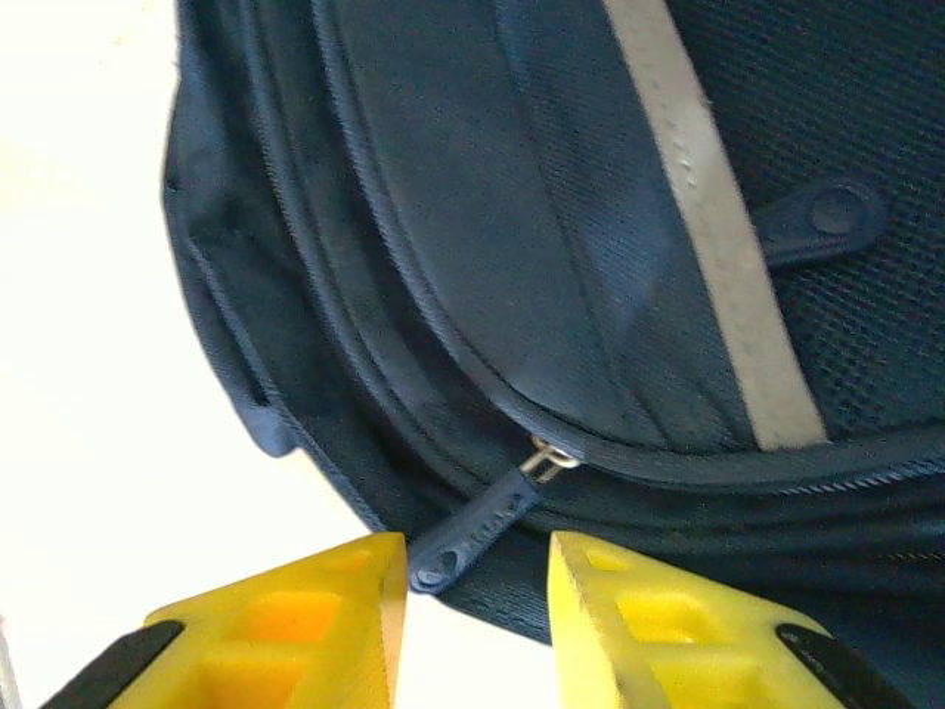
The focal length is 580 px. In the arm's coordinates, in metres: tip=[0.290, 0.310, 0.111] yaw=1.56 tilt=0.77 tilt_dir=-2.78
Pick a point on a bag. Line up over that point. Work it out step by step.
Bag: pixel (631, 235)
Spot straight below the gripper: (532, 545)
Error right in the picture ≈ 0.026 m
Error up in the picture ≈ 0.058 m
Picture right, in the arm's axes = (cos(yaw), sin(yaw)) = (cos(1.56), sin(1.56)) = (0.011, 1.000)
Picture up, in the arm's axes = (-sin(yaw), cos(yaw)) = (-1.000, 0.011)
Move = error right * picture right + error up * picture up = 0.026 * (0.011, 1.000) + 0.058 * (-1.000, 0.011) = (-0.058, 0.027) m
Goal = tip + move = (0.290, 0.310) + (-0.058, 0.027) = (0.232, 0.337) m
Length of the move = sqrt((-0.058)^2 + 0.027^2) = 0.064 m
Already lined up (within 0.02 m)? 0.064 >= 0.02, so no
